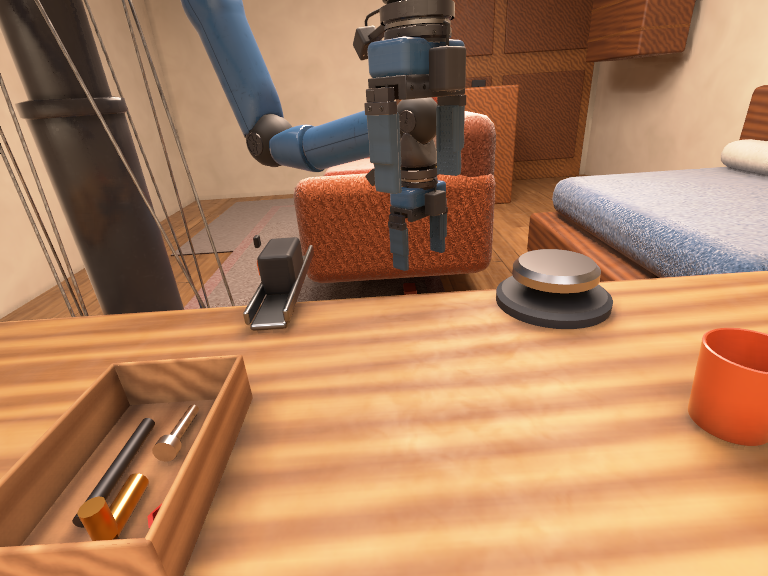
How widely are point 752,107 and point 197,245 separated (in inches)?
155.19

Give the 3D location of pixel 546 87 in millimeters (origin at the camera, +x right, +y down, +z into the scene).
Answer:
(1795, -2215, 4564)

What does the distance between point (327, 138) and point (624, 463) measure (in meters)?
0.614

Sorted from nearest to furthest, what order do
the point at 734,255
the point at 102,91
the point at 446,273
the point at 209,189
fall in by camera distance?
the point at 102,91, the point at 734,255, the point at 446,273, the point at 209,189

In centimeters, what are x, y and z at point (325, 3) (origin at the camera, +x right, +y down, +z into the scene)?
(-60.5, -294.0, 426.9)

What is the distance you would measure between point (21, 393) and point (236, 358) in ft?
0.894

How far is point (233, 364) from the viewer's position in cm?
39.3

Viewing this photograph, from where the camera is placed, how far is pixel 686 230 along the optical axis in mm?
1577

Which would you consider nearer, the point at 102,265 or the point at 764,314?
the point at 764,314

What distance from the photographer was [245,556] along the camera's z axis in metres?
0.280

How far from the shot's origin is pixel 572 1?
166.54 inches

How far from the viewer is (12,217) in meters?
2.543

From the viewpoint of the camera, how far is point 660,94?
3.647 m

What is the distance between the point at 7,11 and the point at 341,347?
0.816m

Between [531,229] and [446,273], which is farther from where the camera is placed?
[531,229]

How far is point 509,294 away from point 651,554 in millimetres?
342

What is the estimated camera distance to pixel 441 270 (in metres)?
2.077

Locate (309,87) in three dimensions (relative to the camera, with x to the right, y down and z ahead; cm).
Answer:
(-82.9, -223.1, 459.7)

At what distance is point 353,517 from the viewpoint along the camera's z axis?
301 millimetres

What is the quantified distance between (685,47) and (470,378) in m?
4.231

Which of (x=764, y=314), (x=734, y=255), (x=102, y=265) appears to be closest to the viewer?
(x=764, y=314)

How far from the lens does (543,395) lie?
0.406m
